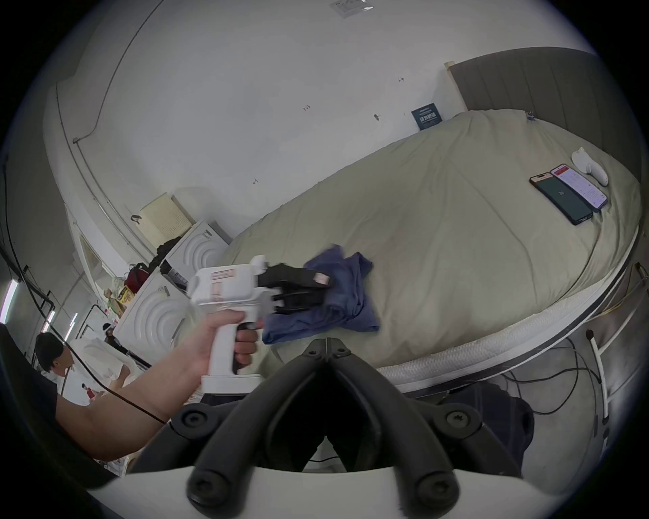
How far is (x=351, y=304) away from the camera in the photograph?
0.288 meters

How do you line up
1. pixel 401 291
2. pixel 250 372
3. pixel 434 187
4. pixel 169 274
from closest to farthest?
1. pixel 401 291
2. pixel 250 372
3. pixel 434 187
4. pixel 169 274

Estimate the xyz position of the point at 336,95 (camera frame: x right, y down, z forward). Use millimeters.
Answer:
(70, -1010, 892)

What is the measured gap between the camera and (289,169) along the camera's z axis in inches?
49.64

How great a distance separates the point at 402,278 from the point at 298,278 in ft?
0.564

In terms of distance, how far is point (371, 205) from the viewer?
1.783ft

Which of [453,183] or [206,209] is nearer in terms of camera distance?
[453,183]

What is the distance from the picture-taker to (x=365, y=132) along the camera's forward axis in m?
1.031

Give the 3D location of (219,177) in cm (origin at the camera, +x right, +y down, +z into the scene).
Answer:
(-86.6, -67.6, 134.1)

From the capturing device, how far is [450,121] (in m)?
0.725

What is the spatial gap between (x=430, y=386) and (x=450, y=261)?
0.204 meters

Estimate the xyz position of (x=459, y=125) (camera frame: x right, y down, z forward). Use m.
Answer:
(0.610, -0.608, 0.585)

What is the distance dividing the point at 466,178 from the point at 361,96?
0.953 metres

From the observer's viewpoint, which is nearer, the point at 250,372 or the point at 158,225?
the point at 250,372

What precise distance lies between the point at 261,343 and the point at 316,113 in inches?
49.84

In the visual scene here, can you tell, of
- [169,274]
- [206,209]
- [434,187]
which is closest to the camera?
[434,187]

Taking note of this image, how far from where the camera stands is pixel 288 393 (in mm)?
61

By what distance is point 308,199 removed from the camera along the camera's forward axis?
0.998 m

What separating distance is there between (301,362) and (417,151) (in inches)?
32.87

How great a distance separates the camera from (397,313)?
0.883 ft

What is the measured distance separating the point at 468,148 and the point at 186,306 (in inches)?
68.28

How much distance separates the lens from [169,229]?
52.99 inches

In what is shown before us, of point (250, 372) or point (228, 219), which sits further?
point (228, 219)
